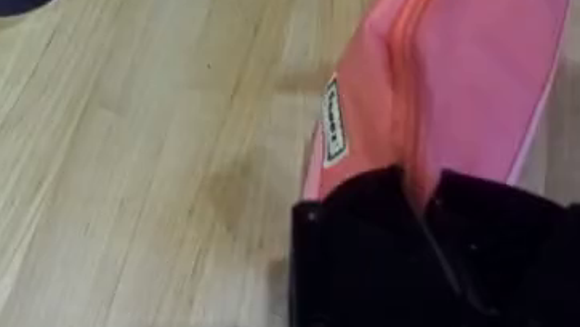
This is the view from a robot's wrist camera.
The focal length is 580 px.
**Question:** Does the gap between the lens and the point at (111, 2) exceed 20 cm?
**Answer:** Yes

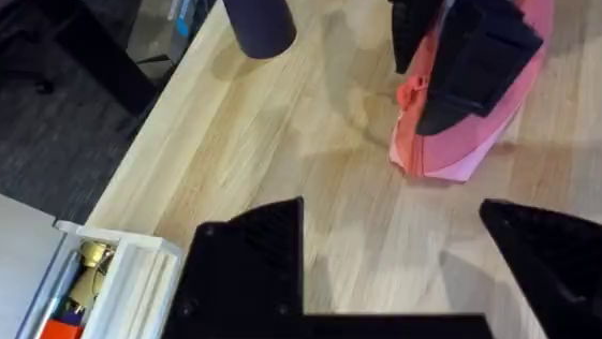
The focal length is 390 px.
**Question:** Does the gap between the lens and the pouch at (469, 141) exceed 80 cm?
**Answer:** No

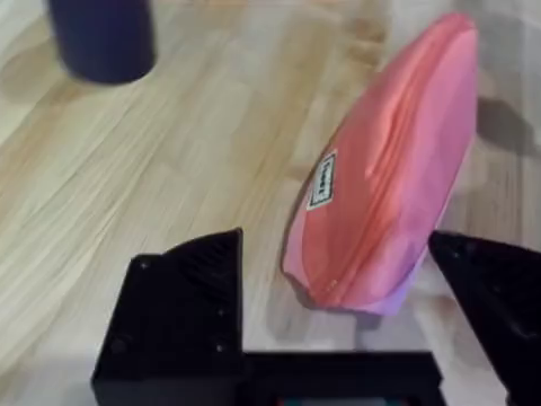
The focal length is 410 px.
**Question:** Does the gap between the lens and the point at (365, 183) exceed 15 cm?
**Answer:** Yes

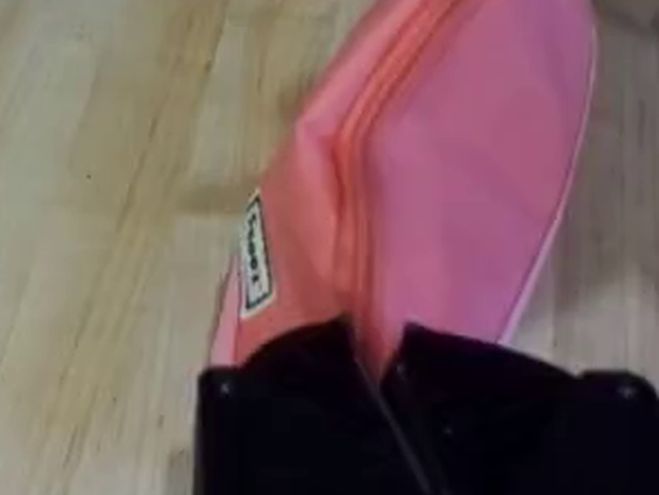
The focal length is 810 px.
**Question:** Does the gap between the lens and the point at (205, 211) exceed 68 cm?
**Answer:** No

